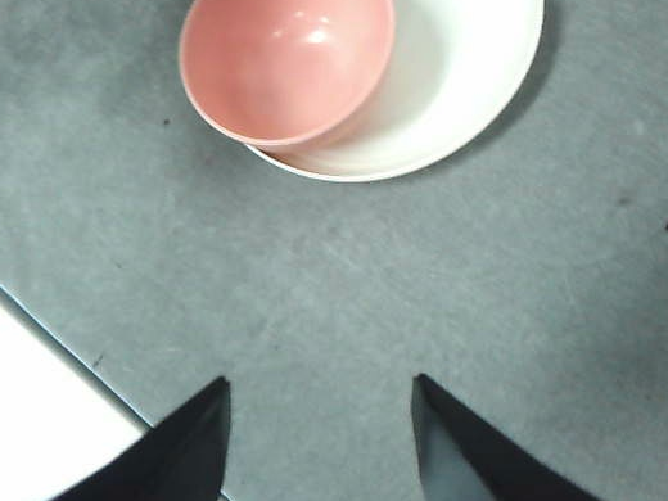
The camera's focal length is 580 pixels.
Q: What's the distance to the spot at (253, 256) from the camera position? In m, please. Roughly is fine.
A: Somewhere near 0.35 meters.
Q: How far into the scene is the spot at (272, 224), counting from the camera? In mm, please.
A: It's about 351 millimeters away.
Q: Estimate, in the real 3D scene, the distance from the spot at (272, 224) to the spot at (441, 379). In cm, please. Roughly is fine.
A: They're about 13 centimeters apart.
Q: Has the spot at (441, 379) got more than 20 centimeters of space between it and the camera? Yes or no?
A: Yes
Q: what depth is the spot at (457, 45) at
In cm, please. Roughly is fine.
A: Roughly 34 centimeters.
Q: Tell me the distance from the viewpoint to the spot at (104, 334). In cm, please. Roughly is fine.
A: The depth is 36 centimeters.
